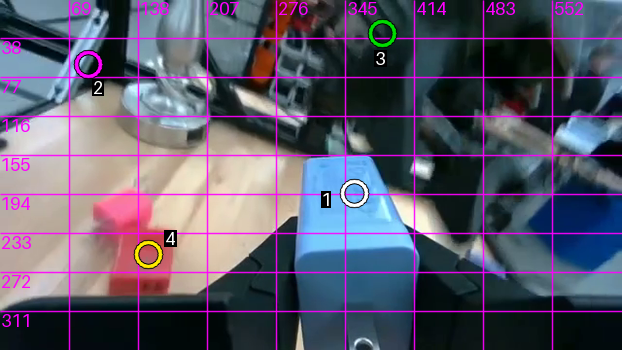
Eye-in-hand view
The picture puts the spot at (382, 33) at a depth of 16.1 centimetres.
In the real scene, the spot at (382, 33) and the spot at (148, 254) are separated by 24.4 centimetres, point to point.
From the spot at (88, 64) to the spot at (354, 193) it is 50.3 centimetres.
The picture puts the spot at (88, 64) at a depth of 43.7 centimetres.
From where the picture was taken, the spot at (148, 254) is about 26.2 centimetres away.
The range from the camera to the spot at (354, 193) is 9.0 centimetres.
